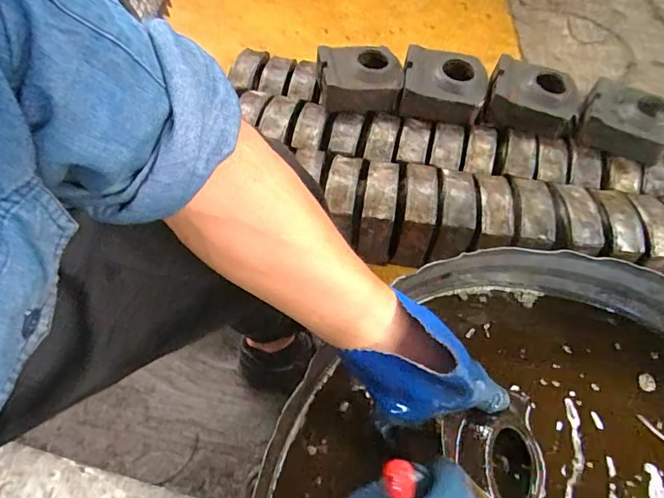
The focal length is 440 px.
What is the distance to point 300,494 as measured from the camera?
19.87 inches

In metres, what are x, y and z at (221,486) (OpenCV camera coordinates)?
(-0.176, 0.380, 0.709)

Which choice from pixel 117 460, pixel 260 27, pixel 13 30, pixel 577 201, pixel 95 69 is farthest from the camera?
pixel 260 27

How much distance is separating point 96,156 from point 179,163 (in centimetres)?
4.7

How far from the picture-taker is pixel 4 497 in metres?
0.70

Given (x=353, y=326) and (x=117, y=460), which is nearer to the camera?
(x=353, y=326)

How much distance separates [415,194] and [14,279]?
2.450 feet

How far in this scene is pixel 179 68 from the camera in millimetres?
266

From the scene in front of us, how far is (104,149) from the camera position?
9.26 inches

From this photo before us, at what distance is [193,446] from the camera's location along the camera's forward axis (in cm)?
74.6

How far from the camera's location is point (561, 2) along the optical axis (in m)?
1.88

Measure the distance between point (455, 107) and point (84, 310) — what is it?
883 millimetres

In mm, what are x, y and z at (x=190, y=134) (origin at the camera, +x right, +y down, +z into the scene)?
(-84, -67, 263)

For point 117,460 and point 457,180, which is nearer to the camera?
point 117,460

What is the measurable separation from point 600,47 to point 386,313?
1824 mm

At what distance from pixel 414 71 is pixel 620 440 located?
0.84m

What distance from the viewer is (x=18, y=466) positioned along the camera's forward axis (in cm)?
72.2

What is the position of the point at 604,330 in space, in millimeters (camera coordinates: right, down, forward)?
(344, 102, 552)

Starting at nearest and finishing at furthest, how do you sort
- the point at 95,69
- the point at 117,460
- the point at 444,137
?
the point at 95,69 → the point at 117,460 → the point at 444,137

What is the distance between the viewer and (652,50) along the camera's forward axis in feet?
5.24

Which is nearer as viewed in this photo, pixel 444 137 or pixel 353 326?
pixel 353 326

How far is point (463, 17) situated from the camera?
177.8 cm

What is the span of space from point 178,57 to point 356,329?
0.727 ft
